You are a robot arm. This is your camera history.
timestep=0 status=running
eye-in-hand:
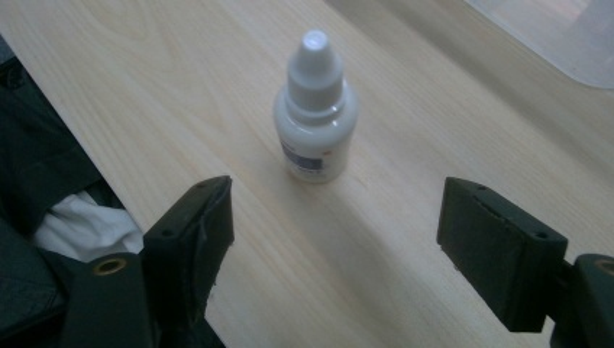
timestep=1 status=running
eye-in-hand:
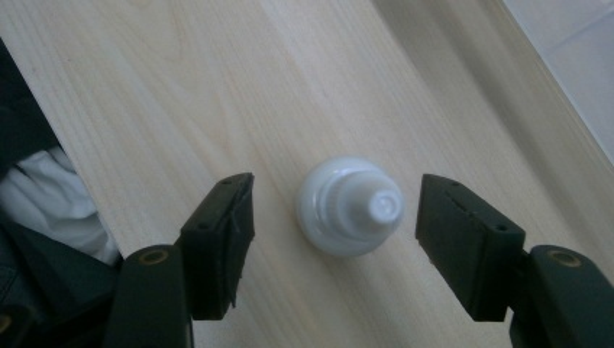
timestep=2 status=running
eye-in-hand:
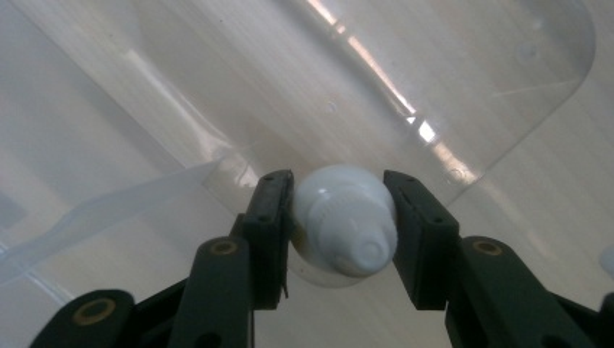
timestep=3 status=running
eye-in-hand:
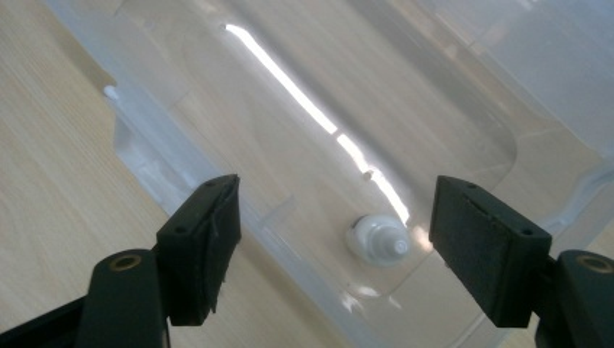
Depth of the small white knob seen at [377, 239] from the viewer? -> 0.228 metres
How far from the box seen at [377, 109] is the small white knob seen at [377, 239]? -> 0.099 metres
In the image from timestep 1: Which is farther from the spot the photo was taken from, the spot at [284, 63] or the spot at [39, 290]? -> the spot at [39, 290]
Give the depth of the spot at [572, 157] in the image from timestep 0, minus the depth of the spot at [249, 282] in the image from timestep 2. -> 0.094 metres
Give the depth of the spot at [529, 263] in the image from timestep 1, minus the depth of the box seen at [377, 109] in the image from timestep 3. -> -0.177 metres
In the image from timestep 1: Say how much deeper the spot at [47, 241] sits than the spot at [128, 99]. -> 0.052 metres
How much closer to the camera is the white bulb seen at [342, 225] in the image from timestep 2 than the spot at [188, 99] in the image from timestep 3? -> 0.169 metres
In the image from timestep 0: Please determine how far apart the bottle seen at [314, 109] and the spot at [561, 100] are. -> 0.147 metres
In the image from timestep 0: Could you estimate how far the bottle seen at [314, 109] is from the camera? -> 0.098 metres
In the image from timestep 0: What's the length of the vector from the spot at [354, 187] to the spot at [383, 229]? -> 0.024 metres
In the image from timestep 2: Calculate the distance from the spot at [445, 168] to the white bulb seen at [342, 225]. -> 0.098 metres
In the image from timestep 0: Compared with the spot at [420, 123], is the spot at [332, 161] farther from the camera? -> no
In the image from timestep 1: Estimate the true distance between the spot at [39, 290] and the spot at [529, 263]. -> 0.243 metres
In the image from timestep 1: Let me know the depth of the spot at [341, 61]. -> 0.148 metres
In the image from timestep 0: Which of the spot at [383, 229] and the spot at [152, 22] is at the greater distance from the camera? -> the spot at [152, 22]
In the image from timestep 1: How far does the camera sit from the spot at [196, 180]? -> 0.140 metres
